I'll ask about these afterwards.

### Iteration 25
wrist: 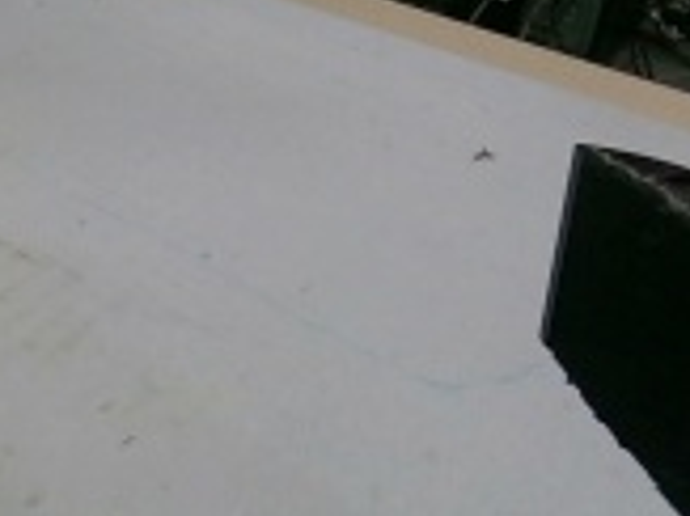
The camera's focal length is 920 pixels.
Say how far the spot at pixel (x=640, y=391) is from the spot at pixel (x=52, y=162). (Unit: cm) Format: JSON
{"result_cm": 30.1}
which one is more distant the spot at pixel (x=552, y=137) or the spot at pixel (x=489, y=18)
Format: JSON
{"result": "spot at pixel (x=489, y=18)"}
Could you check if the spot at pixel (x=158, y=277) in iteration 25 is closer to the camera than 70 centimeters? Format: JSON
{"result": true}
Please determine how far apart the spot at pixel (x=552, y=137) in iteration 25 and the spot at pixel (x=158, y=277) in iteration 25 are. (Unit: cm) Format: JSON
{"result_cm": 18.8}

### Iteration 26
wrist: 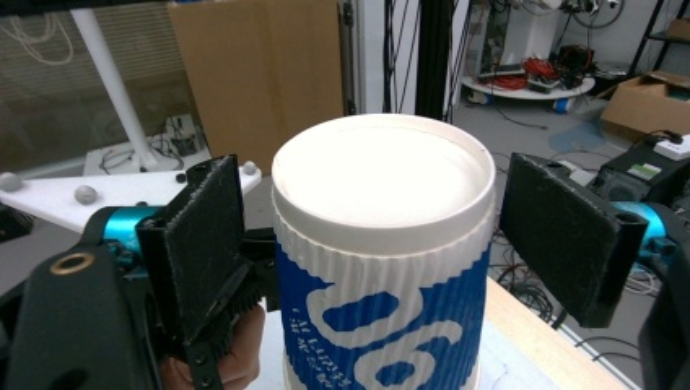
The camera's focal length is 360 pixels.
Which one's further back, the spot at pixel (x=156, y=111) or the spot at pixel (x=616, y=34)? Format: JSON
{"result": "spot at pixel (x=616, y=34)"}
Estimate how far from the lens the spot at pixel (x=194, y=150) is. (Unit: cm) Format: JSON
{"result_cm": 203.3}
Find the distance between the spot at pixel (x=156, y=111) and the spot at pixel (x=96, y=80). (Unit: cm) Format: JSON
{"result_cm": 33.0}
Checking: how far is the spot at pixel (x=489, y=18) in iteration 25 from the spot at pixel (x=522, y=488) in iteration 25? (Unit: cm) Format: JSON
{"result_cm": 157.0}
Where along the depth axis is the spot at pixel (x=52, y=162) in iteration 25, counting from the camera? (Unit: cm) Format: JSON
{"result_cm": 36.2}

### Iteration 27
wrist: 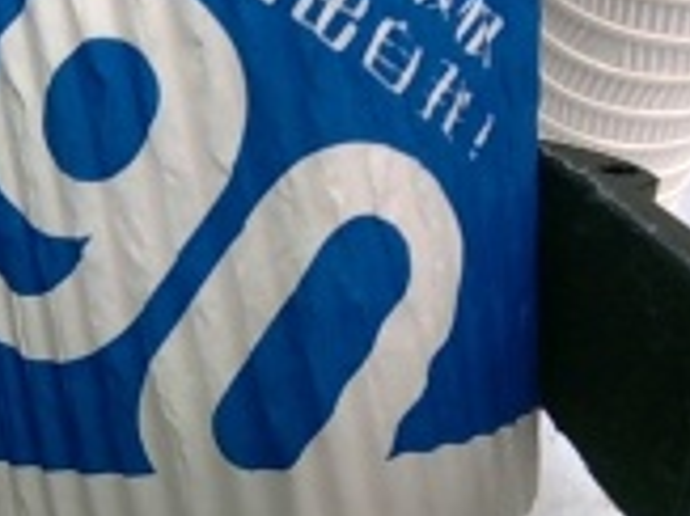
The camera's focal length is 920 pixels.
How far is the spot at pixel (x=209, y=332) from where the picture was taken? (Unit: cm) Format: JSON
{"result_cm": 8.0}
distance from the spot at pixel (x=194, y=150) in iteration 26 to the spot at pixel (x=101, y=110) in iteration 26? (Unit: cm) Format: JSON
{"result_cm": 59.1}
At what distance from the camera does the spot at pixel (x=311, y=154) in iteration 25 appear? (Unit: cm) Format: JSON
{"result_cm": 38.7}
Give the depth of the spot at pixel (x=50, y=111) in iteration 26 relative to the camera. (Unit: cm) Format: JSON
{"result_cm": 192.8}
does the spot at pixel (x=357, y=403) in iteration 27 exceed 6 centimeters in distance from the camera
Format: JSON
{"result": true}
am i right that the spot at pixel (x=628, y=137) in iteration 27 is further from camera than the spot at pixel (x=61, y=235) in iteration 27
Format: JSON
{"result": true}
